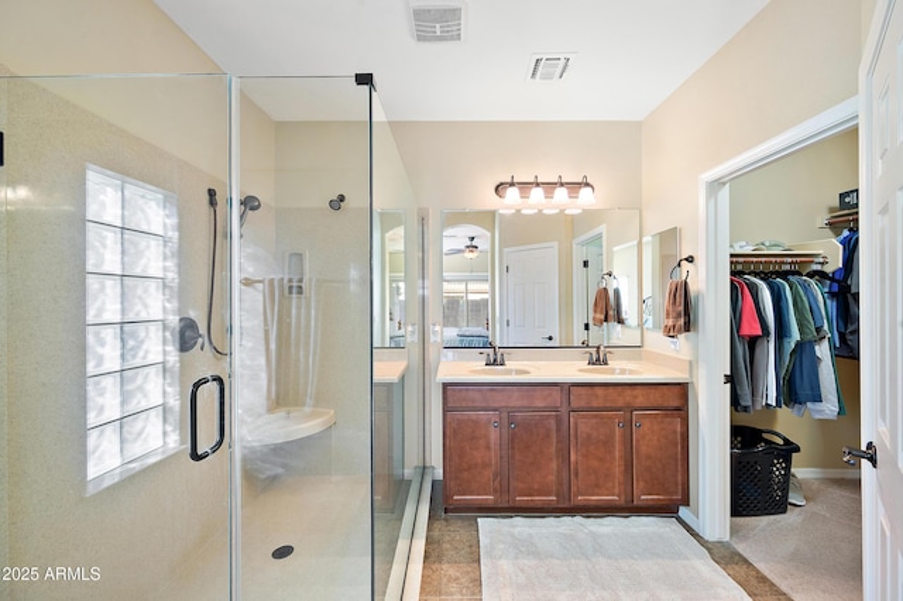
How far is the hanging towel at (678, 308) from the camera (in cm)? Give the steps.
Edge pixels: (675, 279), (675, 337)
True size ≈ 33.8 cm
Size in the image = 337 - 279 = 58 px
Focal length ≈ 430 px
Depth = focal length * true size / size in the image = 430 * 33.8 / 58 = 250.6 cm
